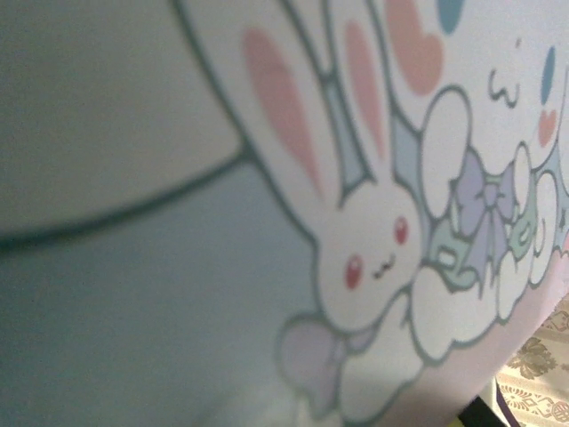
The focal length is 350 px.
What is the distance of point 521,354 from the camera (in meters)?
0.562

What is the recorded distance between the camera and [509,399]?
0.566 meters
